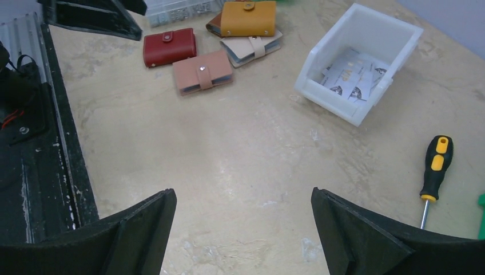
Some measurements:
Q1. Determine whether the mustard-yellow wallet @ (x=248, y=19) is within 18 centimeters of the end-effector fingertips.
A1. No.

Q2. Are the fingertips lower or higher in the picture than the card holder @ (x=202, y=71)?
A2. Lower.

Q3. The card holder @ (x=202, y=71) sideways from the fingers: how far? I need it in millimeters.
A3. Left by 74 millimeters.

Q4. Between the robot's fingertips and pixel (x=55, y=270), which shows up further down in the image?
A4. Pixel (x=55, y=270).

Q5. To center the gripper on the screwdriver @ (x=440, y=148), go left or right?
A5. Right.

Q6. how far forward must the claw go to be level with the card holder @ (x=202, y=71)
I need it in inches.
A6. 13.3 inches.

